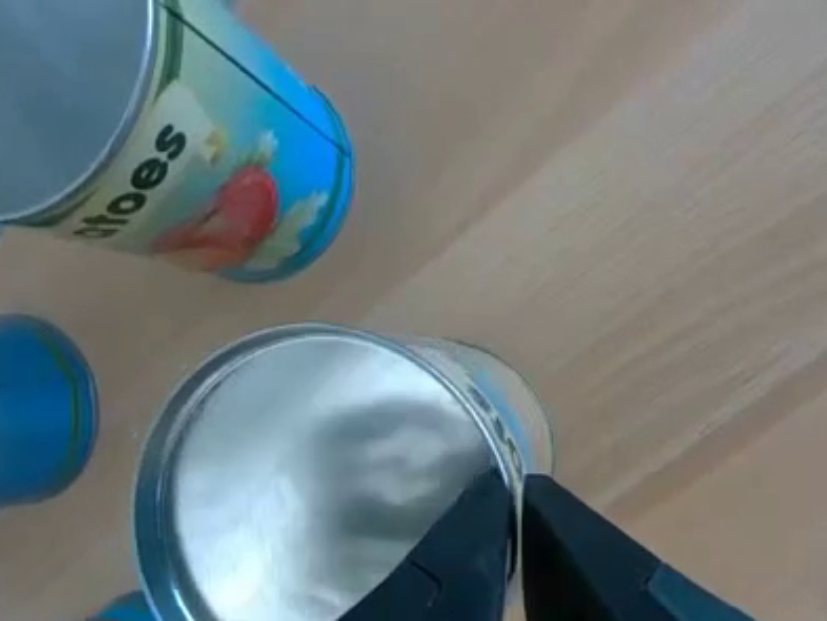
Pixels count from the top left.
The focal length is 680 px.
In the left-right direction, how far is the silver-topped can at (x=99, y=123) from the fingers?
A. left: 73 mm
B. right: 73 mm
A. left: 73 mm
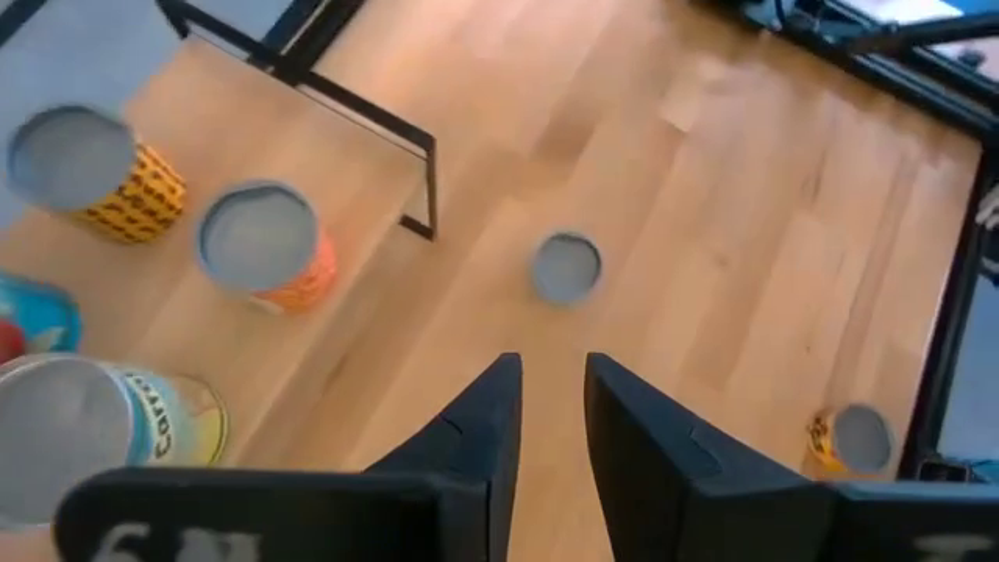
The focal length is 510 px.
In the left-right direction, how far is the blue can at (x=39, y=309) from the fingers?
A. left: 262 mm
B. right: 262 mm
A. left: 262 mm
